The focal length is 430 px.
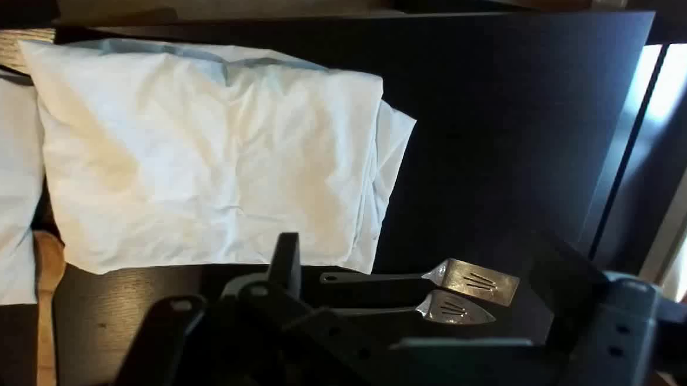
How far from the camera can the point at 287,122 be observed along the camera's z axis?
457mm

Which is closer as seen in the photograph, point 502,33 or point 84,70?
point 84,70

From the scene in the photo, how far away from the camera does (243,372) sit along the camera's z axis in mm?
116

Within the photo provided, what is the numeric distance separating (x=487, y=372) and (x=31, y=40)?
1.509 ft

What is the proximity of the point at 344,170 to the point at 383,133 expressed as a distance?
6.4 cm

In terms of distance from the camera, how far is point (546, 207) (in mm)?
632

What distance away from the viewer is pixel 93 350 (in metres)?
0.578

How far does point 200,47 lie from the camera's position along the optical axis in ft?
1.367

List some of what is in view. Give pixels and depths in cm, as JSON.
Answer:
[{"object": "wooden spoon", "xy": [45, 307], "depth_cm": 52.4}, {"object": "white cloth", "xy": [210, 160], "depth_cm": 46.0}]

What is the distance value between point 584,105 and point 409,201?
9.92 inches

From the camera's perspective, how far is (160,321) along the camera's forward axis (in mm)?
102

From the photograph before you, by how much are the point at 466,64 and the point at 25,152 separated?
469 mm

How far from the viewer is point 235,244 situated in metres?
0.516

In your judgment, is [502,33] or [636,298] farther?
[502,33]

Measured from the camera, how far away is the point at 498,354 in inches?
3.70

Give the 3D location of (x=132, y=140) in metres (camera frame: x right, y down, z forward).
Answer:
(-0.209, -0.052, 0.425)

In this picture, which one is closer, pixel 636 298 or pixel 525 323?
pixel 636 298

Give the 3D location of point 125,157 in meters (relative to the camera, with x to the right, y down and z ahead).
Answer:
(-0.220, -0.036, 0.431)
